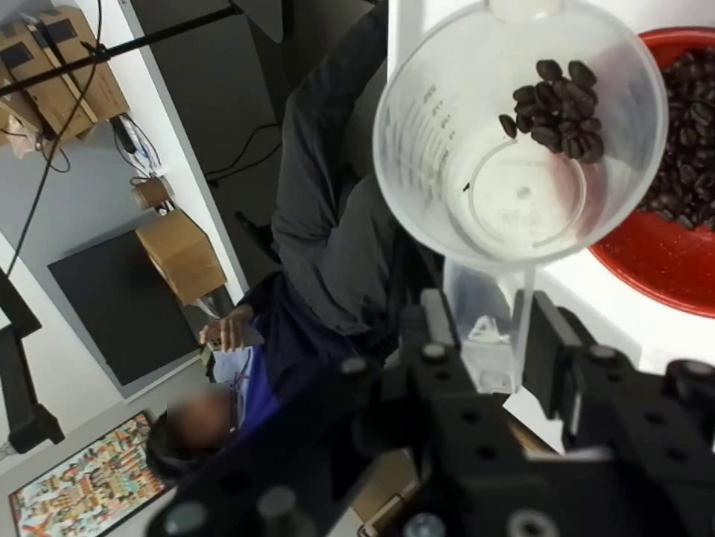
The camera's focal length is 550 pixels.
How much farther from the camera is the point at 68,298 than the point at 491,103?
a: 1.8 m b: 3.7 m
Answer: a: 1.8 m
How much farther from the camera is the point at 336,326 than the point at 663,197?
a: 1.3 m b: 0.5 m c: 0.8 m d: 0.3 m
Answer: a: 1.3 m
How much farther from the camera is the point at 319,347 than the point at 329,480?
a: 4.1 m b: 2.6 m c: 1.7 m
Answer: c: 1.7 m
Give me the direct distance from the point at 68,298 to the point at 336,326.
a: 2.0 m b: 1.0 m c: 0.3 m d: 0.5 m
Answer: b: 1.0 m
